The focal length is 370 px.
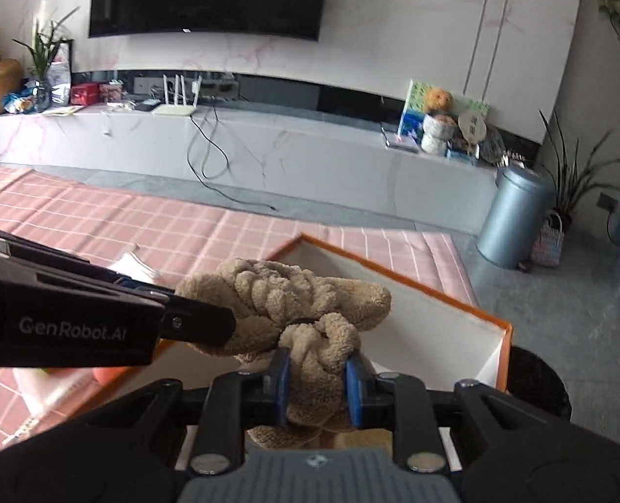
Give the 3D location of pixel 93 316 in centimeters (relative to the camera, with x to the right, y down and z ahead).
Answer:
(-6.0, 1.7, 8.8)

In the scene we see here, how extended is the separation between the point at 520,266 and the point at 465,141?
2.002 feet

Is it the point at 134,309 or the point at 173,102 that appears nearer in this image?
the point at 134,309

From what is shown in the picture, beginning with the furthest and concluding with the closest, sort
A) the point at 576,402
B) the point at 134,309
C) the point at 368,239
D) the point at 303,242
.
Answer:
1. the point at 576,402
2. the point at 368,239
3. the point at 303,242
4. the point at 134,309

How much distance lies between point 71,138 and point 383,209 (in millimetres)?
1595

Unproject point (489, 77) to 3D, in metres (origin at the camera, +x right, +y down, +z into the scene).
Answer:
(0.823, -0.823, 1.431)

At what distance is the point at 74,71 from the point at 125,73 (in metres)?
0.38

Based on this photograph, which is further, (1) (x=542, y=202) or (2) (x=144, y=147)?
(2) (x=144, y=147)

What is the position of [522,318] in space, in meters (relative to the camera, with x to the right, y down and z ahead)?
(0.762, 0.232, 1.147)

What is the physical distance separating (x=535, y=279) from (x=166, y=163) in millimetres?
1719

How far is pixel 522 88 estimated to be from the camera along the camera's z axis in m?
1.42

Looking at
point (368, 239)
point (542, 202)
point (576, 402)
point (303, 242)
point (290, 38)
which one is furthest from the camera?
point (290, 38)

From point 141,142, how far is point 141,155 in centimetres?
6.5

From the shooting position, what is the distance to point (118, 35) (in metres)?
1.40

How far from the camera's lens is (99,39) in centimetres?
148.9

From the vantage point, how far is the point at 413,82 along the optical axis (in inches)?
59.06

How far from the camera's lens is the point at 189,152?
1.54 metres

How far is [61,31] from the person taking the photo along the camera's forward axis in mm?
1447

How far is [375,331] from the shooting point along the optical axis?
1.138ft

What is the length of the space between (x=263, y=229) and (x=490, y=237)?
1.20m

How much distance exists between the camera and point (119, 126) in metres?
1.49

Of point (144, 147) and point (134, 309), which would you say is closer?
point (134, 309)

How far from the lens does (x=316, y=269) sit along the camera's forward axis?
0.35 meters
